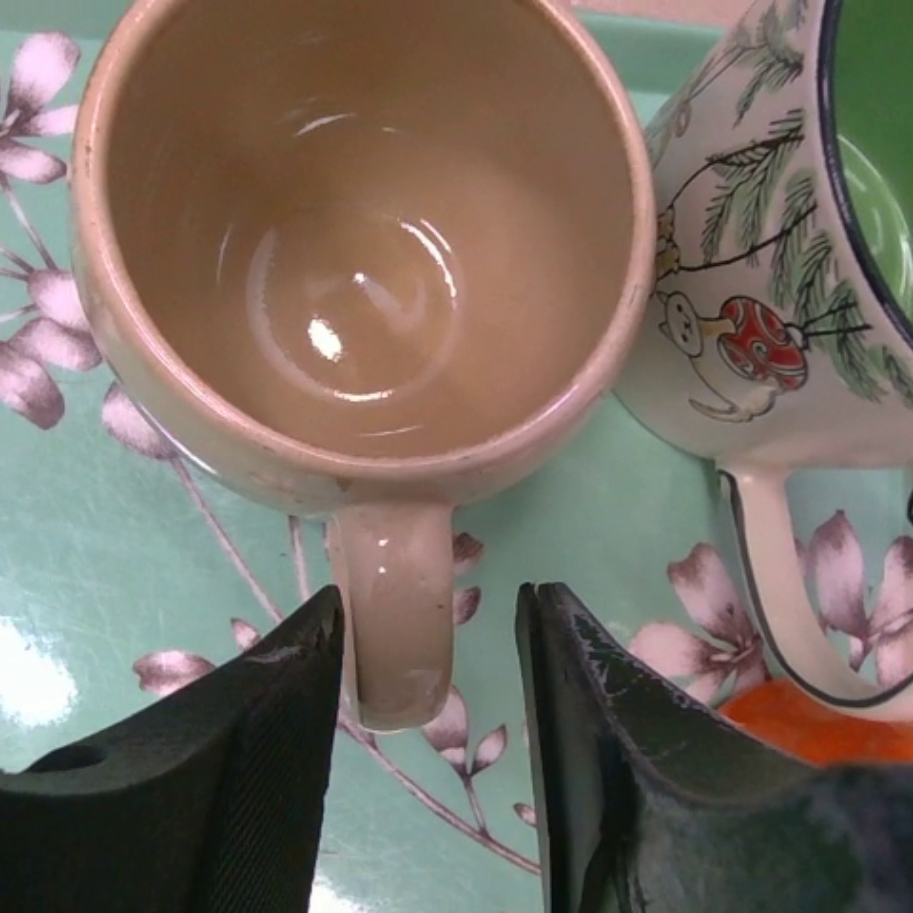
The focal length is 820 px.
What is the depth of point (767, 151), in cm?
12.3
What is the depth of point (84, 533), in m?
0.193
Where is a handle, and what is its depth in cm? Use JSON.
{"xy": [387, 537], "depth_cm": 12.1}
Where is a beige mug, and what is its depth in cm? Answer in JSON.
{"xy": [364, 191], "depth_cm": 16.2}
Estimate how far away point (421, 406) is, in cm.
16.3
